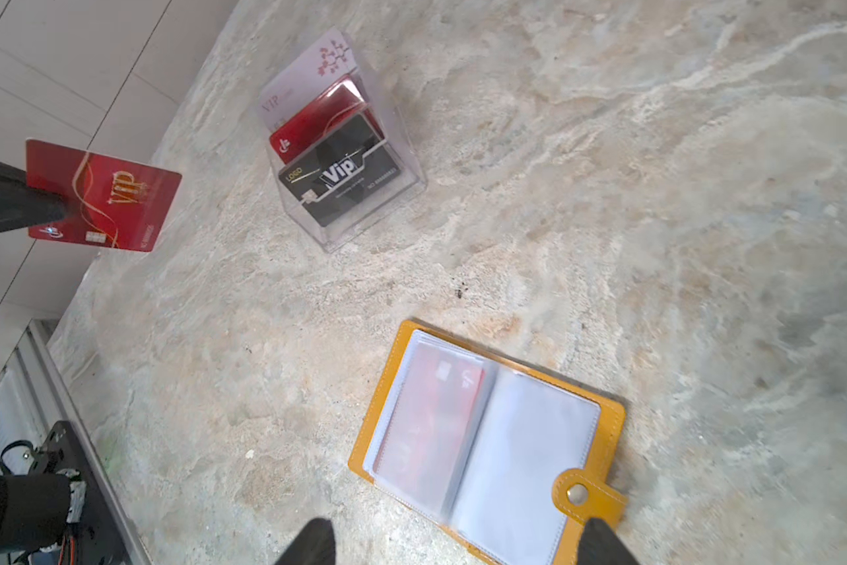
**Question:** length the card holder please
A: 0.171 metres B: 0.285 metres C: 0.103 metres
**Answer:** A

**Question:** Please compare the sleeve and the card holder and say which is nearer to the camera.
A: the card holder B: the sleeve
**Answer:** A

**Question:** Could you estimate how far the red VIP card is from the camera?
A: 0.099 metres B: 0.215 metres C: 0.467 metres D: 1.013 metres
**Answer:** B

